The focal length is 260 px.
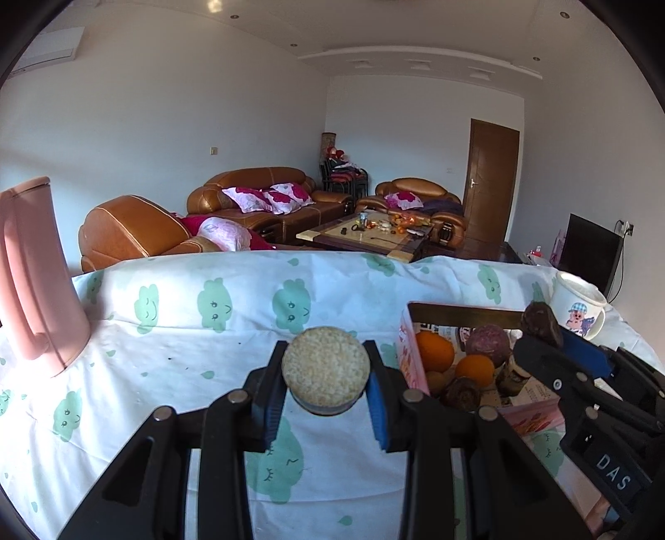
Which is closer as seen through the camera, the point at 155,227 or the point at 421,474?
the point at 421,474

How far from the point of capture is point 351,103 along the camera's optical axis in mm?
3790

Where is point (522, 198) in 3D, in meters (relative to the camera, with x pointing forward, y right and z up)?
(3.014, 3.180, 1.384)

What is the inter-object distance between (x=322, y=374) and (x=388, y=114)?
187.59 inches

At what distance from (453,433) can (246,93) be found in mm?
3527

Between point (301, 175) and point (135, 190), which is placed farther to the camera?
point (301, 175)

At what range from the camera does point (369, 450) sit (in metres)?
0.157

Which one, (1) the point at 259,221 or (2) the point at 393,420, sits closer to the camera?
(2) the point at 393,420

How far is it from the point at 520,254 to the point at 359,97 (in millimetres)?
3788

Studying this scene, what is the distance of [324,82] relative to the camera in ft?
12.031

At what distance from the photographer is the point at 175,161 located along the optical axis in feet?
6.552

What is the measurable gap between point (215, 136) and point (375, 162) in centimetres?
279.2

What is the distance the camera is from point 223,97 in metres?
2.161

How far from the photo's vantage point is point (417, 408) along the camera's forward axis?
0.070 m

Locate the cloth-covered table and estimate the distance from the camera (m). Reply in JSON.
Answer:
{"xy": [187, 341], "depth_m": 0.251}

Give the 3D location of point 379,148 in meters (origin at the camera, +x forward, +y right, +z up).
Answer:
(3.936, 0.949, 2.384)

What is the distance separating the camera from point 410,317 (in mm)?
233

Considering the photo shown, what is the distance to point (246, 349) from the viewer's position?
0.250 metres
